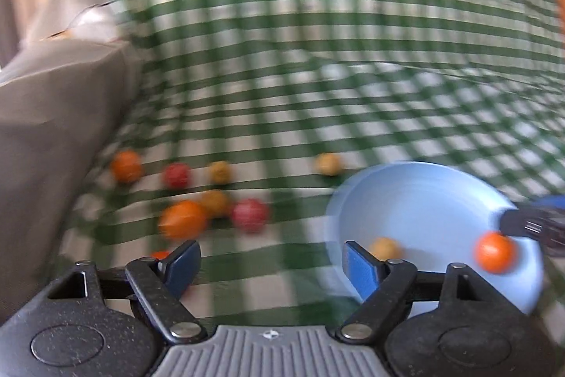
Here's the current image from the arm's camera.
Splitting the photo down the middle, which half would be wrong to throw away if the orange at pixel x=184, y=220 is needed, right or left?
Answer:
left
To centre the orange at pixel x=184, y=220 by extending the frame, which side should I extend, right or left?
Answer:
left
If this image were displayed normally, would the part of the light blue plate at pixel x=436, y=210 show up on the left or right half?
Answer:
right
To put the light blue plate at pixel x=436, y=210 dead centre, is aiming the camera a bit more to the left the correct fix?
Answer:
no
